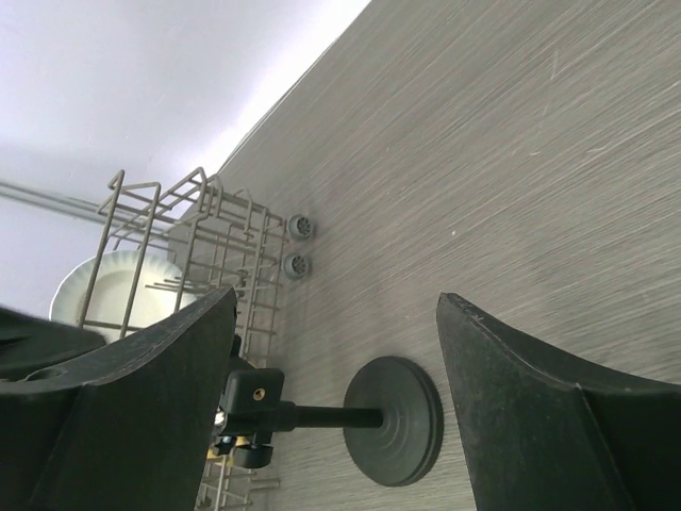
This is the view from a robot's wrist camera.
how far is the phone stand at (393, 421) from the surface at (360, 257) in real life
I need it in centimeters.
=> Approximately 18.3 centimetres
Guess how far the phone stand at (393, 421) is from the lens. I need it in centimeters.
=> Approximately 36.8 centimetres
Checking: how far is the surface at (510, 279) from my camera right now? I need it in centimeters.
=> Approximately 33.6 centimetres
